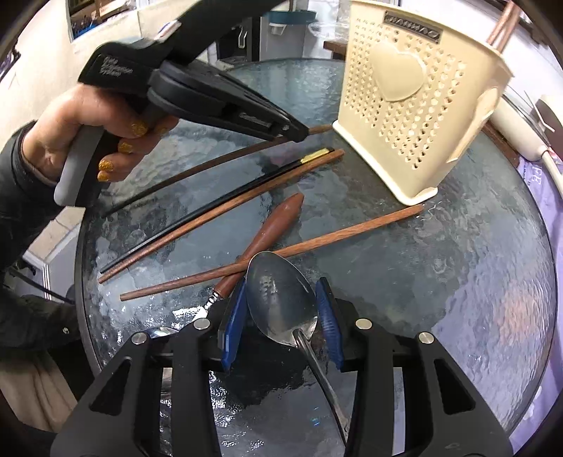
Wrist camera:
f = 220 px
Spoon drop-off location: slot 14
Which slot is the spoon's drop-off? Slot 14
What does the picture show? A black gripper is at a metal spoon on a dark round table, with chopsticks and a cream utensil holder nearby.
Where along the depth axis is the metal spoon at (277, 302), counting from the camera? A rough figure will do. 110 mm.
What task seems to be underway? Picking up utensils
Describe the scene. A dark round table holds several wooden chopsticks, a wooden-handled utensil, metal spoons and a cream perforated holder with a heart on it. A black gripper reaches in from the bottom edge around a spoon. At the upper left, a hand with yellow-orange nails holds another black gripper-like device.
